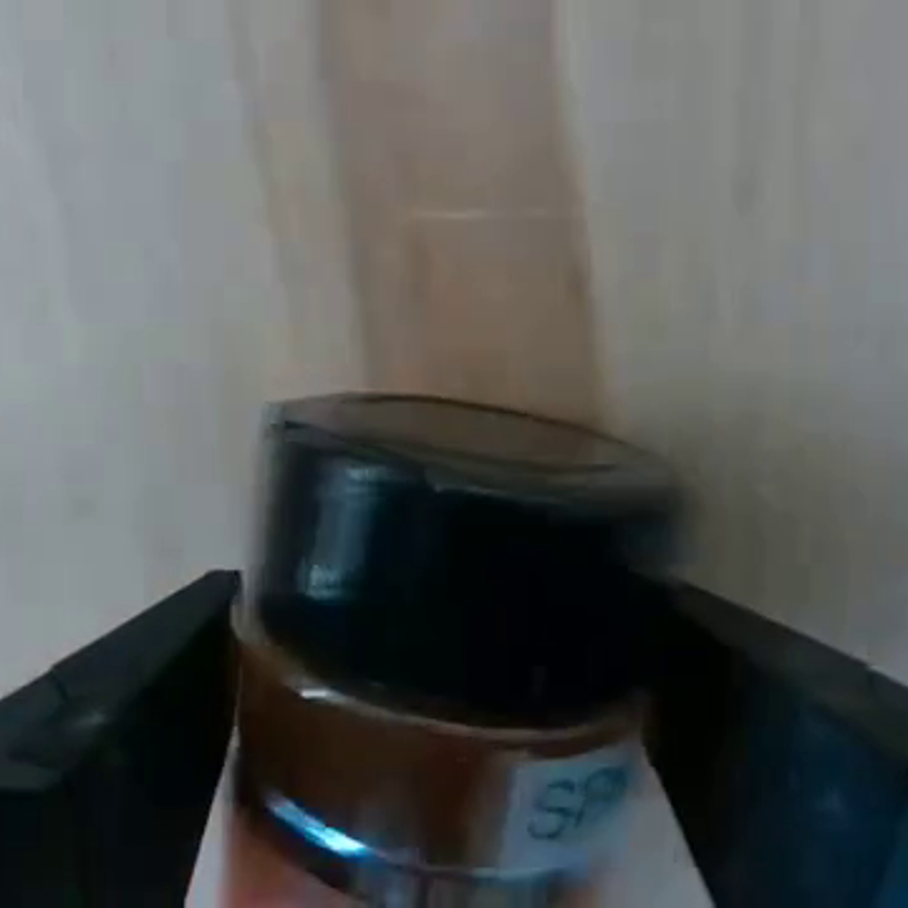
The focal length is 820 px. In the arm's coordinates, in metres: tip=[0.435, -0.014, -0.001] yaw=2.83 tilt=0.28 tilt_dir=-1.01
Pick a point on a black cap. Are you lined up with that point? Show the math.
Black cap: pixel (465, 530)
Spot straight below the gripper: (426, 604)
Error right in the picture ≈ 0.008 m
Error up in the picture ≈ 0.018 m
Picture right, in the arm's axes = (cos(yaw), sin(yaw)) = (cos(2.83), sin(2.83)) = (-0.952, 0.307)
Picture up, in the arm's axes = (-sin(yaw), cos(yaw)) = (-0.307, -0.952)
Move = error right · picture right + error up · picture up = 0.008 · (-0.952, 0.307) + 0.018 · (-0.307, -0.952) = (-0.013, -0.015) m
Goal = tip + move = (0.435, -0.014) + (-0.013, -0.015) = (0.422, -0.029) m
Length of the move = √((-0.013)² + (-0.015)²) = 0.01985 m
Lined up (within 0.02 m)? 0.01985 < 0.02, so yes
